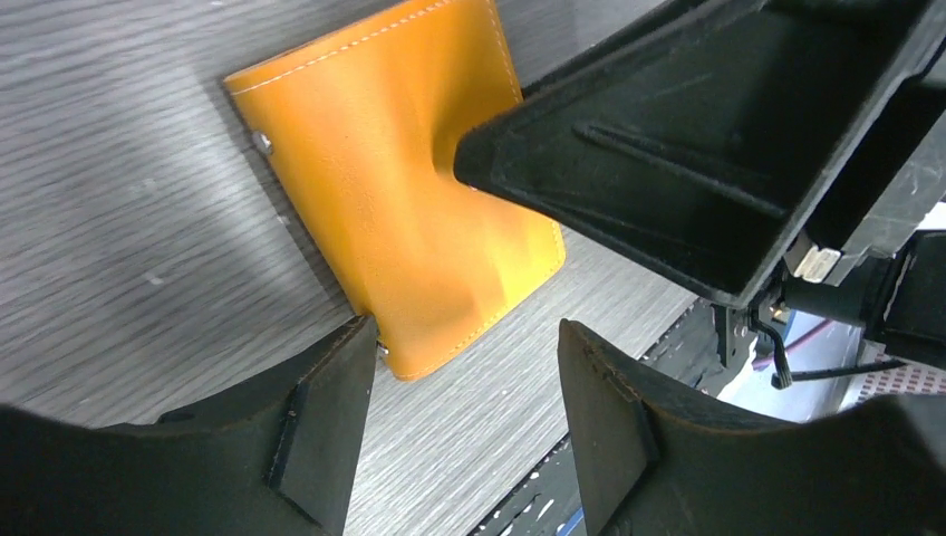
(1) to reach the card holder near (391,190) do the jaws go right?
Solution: no
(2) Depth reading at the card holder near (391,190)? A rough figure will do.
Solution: approximately 5 in
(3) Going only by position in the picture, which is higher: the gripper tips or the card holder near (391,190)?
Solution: the card holder near (391,190)
